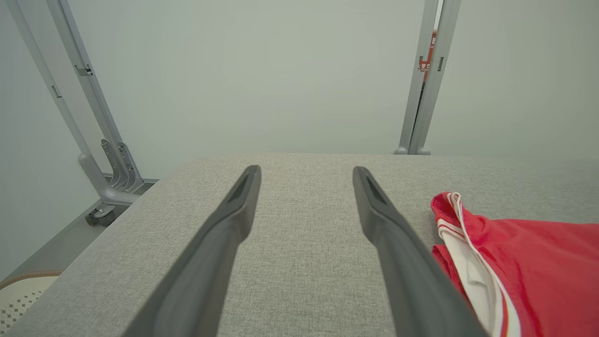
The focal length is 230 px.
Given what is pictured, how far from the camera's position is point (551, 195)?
11.36 inches

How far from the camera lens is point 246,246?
0.245 meters

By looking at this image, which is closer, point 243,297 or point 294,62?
point 243,297

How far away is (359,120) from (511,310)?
586mm

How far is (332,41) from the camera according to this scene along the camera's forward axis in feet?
1.923

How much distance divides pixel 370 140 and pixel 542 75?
1.517 feet

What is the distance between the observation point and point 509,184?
31.6cm

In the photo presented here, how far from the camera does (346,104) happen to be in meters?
0.663

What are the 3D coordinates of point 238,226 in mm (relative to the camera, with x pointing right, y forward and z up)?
(-21, 78, -22)

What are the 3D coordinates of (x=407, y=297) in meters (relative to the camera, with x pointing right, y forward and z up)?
(0.029, 0.061, -0.037)

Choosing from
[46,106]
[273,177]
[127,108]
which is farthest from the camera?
[127,108]

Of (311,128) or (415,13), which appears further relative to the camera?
(311,128)

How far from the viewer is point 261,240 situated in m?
0.251

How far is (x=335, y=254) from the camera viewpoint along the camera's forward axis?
9.04 inches

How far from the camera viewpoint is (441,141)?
683 millimetres

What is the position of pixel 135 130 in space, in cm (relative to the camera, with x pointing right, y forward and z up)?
(-58.3, 79.9, 10.9)

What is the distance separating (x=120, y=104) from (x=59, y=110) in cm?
16.0

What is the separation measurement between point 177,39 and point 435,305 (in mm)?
779

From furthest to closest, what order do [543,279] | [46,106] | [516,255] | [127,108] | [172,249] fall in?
[127,108], [46,106], [172,249], [516,255], [543,279]

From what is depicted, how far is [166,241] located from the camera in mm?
260

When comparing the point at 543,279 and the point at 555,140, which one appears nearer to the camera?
the point at 543,279

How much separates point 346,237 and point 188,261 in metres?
0.211

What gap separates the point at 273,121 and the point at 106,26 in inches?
21.64
